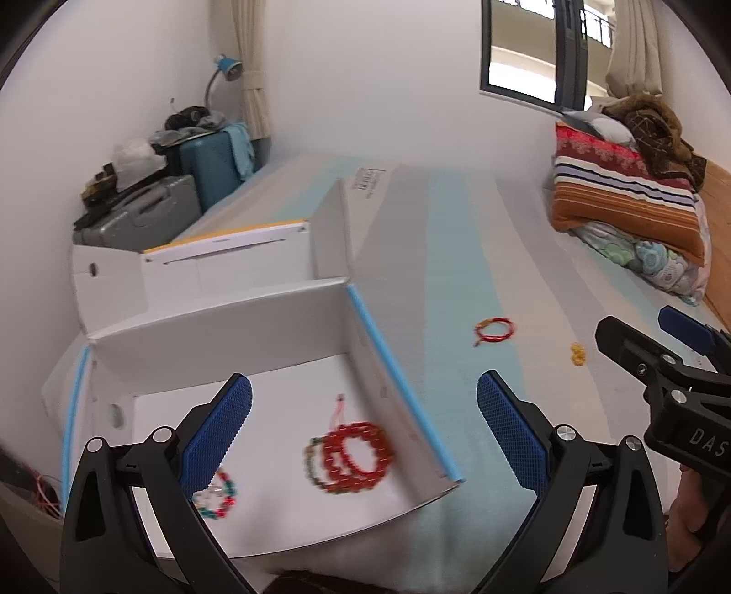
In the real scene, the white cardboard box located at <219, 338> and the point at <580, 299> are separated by 68.4 centimeters, point to point.
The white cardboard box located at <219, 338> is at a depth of 28.4 centimeters.
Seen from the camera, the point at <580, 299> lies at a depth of 49.7 centimeters.
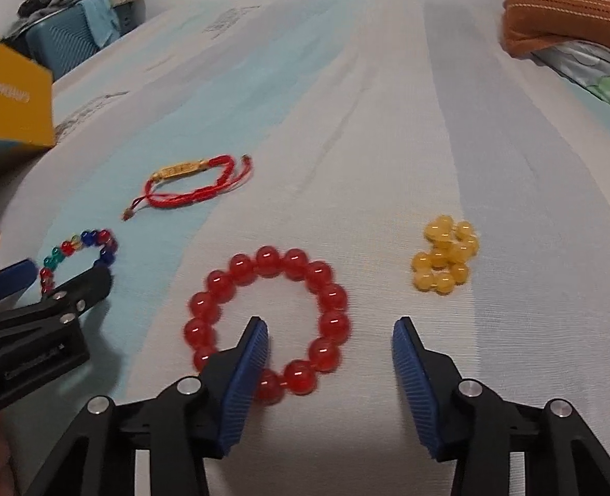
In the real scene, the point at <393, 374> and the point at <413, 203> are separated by 10.3 centimeters, point to point.
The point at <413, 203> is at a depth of 17.9 centimeters.
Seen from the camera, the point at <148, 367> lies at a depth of 12.4 centimeters.
